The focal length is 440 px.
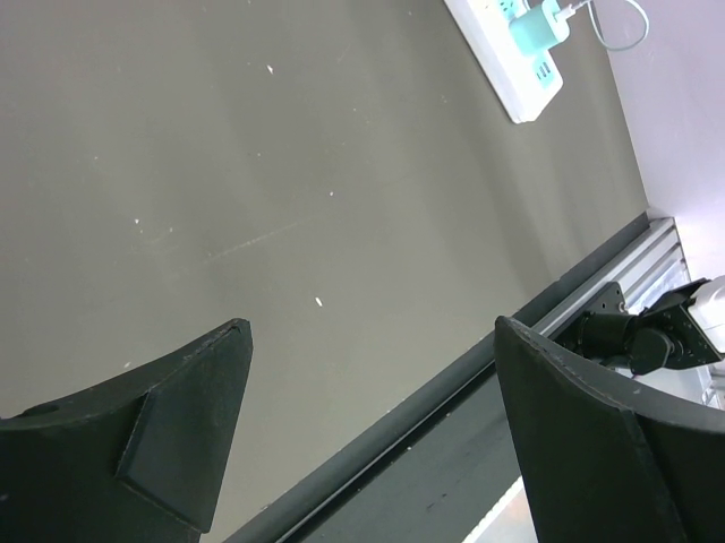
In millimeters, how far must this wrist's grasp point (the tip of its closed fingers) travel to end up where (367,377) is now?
244

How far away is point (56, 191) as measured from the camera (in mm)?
266

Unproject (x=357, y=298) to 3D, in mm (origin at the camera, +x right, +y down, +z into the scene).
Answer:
(-9, 22, 380)

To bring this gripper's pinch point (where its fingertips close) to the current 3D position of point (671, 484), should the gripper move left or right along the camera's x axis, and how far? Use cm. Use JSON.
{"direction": "right", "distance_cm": 4.0}

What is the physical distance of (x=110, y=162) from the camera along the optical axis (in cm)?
28.3

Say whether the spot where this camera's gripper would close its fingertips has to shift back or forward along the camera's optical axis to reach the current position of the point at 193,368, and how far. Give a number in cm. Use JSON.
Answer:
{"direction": "back", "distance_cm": 4.6}

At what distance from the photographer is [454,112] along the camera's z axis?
1.484 feet

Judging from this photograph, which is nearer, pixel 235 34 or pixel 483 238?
pixel 235 34

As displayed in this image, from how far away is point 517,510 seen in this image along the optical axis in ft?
1.54

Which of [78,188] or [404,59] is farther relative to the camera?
[404,59]

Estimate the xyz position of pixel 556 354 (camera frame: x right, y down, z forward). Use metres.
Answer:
(0.045, 0.020, 0.105)

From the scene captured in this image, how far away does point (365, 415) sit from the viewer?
37.9 centimetres

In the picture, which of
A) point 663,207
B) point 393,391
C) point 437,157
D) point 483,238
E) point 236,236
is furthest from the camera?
point 663,207

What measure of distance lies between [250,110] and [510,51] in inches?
11.30

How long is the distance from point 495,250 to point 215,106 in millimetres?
309

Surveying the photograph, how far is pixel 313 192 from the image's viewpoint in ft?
1.18

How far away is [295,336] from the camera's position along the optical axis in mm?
347

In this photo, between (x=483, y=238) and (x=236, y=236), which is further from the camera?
(x=483, y=238)

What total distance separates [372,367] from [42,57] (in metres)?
0.32

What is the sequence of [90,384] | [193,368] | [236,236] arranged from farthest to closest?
[236,236], [90,384], [193,368]

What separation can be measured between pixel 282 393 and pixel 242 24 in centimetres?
28.4

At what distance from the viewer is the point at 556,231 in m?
0.54

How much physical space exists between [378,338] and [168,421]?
0.997ft

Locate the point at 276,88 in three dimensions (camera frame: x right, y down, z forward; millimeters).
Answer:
(-72, -145, 347)

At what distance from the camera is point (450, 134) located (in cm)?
44.7

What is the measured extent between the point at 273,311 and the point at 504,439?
291 millimetres

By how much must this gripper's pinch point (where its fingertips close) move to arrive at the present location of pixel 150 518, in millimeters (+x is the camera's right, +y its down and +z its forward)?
(-43, 28, -65)
